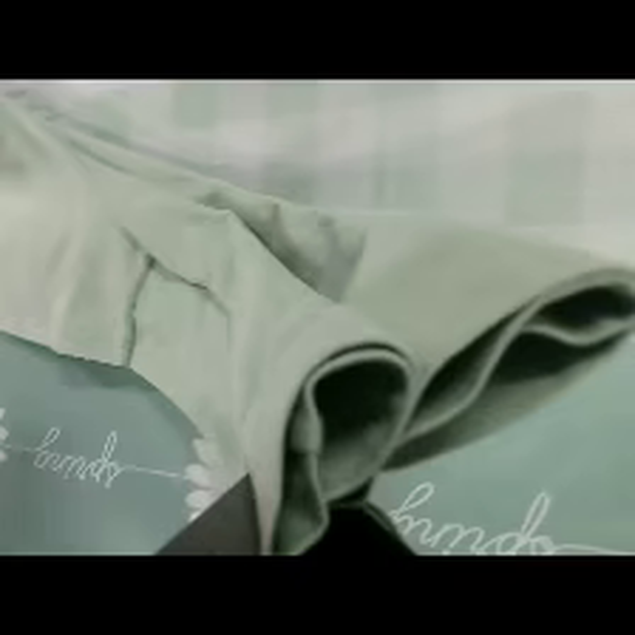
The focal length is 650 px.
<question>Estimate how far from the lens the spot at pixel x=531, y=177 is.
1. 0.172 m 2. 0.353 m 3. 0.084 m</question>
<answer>2</answer>
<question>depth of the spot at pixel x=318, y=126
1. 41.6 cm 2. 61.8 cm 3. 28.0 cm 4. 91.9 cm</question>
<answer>1</answer>
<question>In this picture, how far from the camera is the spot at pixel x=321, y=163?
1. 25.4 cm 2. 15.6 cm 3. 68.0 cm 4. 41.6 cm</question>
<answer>4</answer>
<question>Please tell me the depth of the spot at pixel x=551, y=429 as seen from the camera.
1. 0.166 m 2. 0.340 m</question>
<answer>2</answer>
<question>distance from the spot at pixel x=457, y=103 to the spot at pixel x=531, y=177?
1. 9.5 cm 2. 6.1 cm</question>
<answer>2</answer>
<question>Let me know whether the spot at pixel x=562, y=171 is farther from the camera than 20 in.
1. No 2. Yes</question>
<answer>1</answer>
